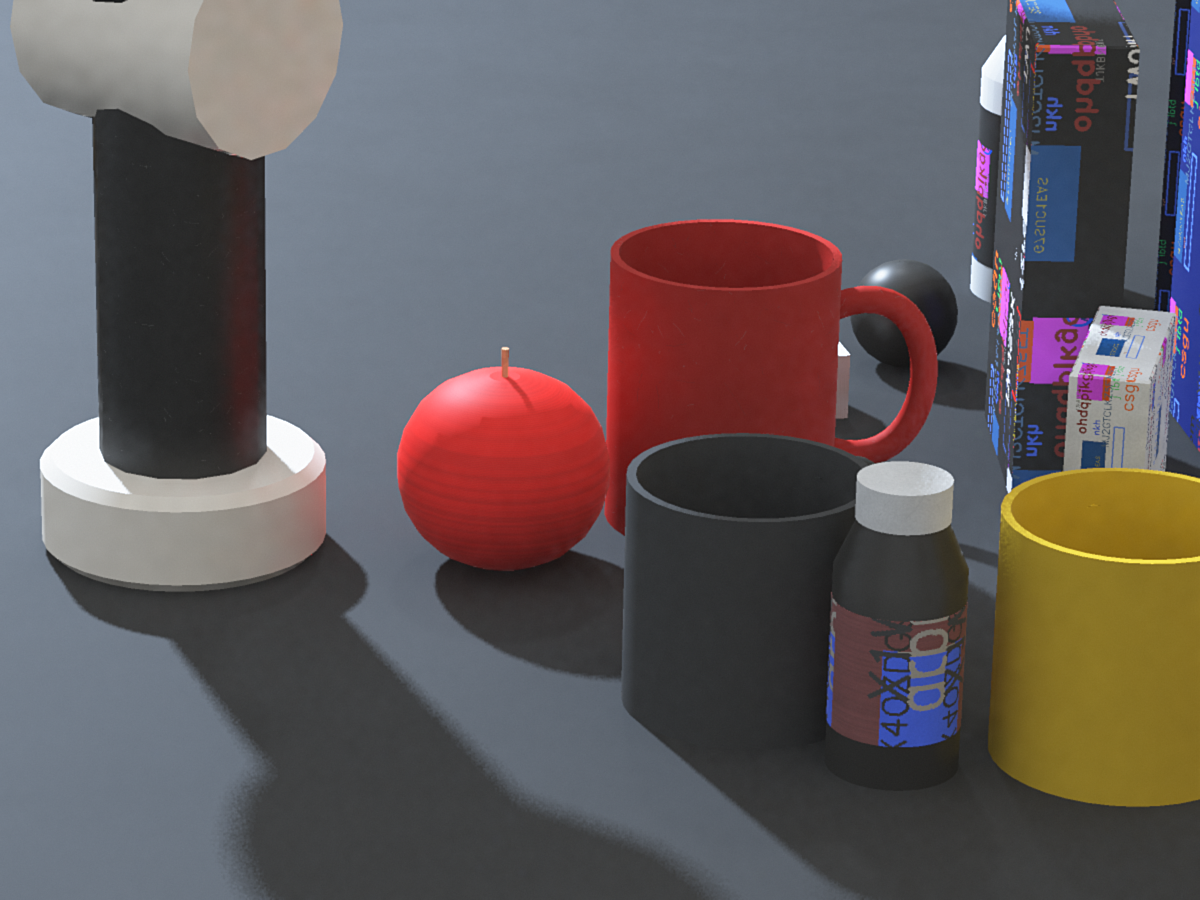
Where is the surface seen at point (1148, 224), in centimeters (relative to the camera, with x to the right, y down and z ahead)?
(24.4, -10.0, 190.7)

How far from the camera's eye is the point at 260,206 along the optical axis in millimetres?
1478

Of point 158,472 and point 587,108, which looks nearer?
point 158,472

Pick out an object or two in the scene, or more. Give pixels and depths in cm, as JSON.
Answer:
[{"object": "ball", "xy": [920, 292], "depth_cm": 169.6}, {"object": "bottle", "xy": [897, 633], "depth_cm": 132.5}]

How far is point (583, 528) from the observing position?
1492 mm

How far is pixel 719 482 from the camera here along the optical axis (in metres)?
1.420

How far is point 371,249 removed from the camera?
1850 mm

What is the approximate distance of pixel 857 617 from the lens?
1.328m

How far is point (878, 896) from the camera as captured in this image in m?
1.273

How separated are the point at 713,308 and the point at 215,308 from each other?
6.80 inches

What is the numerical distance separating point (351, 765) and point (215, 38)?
24.8 centimetres

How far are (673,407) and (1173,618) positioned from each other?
255 mm

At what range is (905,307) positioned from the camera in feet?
5.038

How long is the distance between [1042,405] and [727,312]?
0.468 feet

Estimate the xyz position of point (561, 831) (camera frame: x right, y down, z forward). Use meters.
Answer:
(-0.012, 0.117, 1.311)

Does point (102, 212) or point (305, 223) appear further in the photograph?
point (305, 223)

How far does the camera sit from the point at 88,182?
1933 millimetres

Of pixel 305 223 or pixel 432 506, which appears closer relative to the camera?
pixel 432 506
